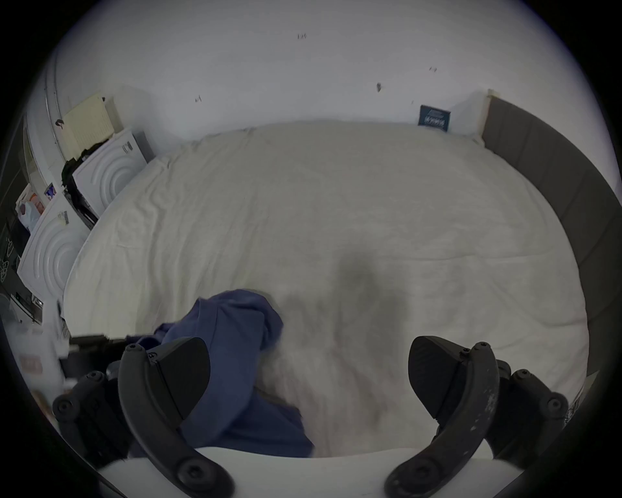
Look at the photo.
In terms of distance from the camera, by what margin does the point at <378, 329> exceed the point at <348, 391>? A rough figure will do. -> 38 millimeters
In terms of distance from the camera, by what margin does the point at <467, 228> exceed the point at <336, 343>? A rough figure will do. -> 68 millimeters
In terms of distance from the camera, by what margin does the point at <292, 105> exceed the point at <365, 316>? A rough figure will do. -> 531 millimeters
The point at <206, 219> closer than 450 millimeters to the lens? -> yes
